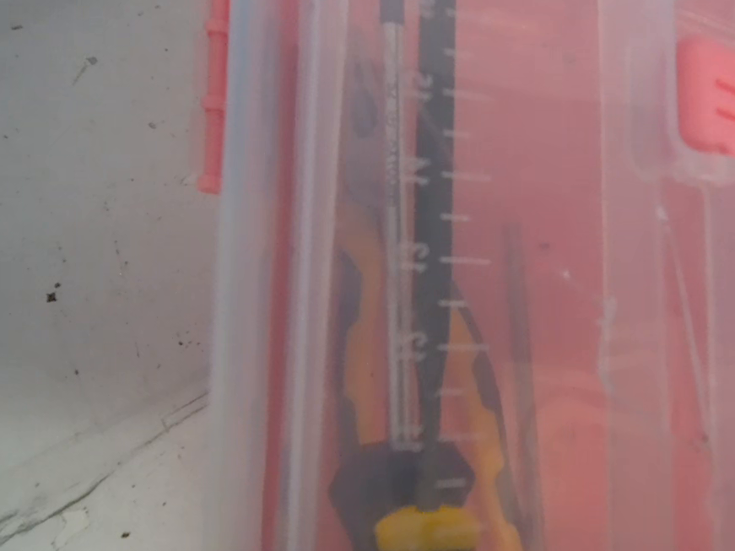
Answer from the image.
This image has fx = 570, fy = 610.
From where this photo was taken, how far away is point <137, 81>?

about 199 millimeters

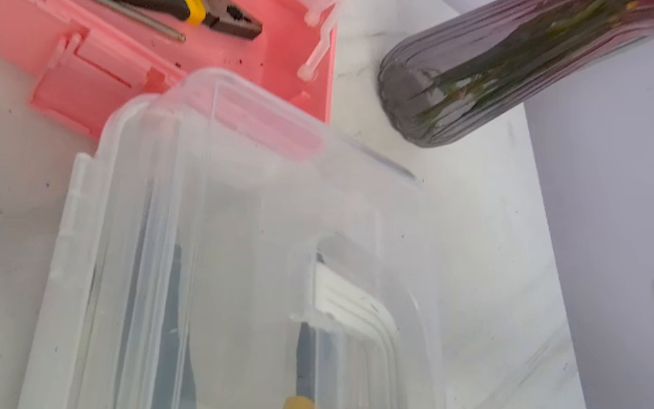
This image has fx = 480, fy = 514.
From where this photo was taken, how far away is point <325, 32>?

about 336 millimeters

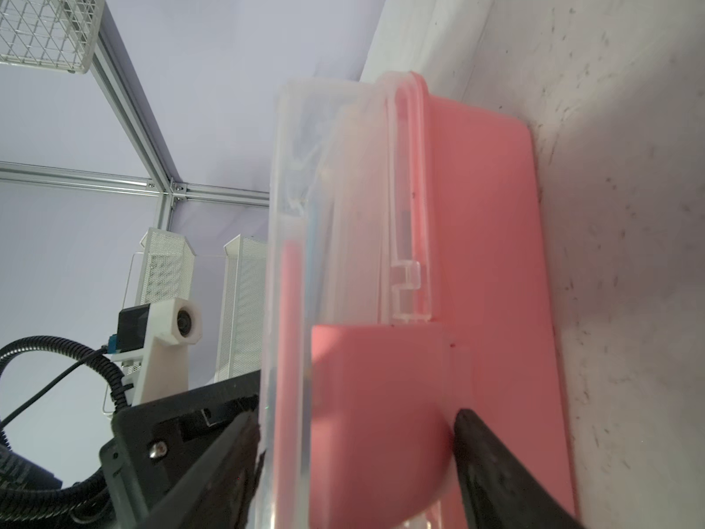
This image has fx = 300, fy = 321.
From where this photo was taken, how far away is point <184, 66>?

about 487 millimeters

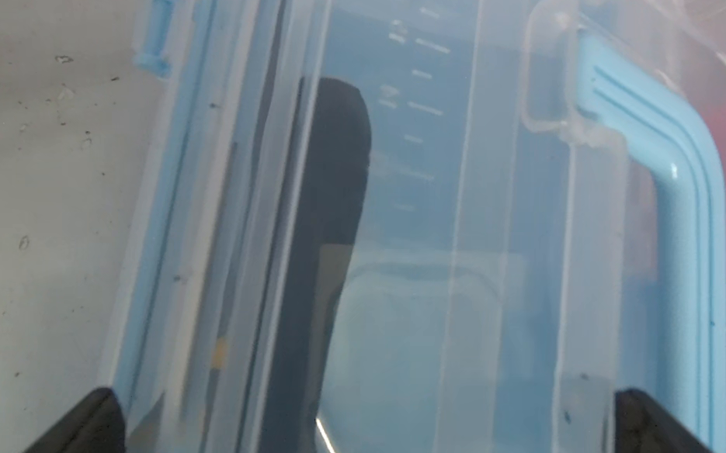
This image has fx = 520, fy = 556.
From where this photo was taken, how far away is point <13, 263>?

about 166 millimeters

